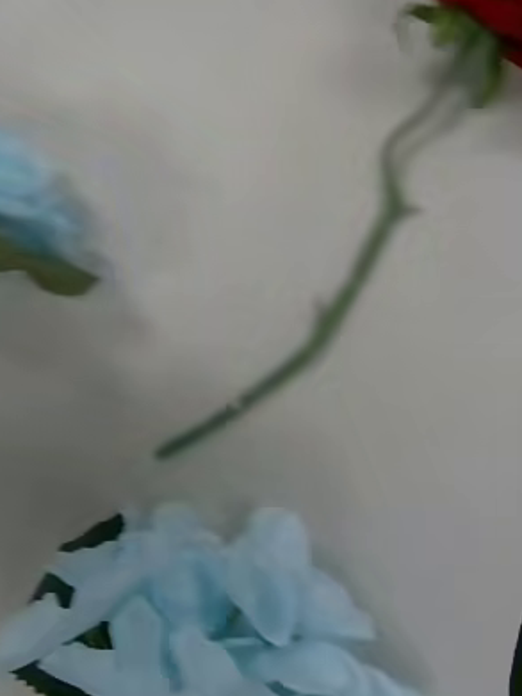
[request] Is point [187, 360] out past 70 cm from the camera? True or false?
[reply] false
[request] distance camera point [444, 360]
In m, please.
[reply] Around 0.298 m.
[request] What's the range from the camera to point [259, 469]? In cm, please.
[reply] 32.7 cm or so.
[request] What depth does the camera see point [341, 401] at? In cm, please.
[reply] Roughly 31.4 cm from the viewpoint.
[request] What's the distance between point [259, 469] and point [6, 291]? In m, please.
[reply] The distance is about 0.191 m.
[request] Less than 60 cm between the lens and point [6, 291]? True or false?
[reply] true
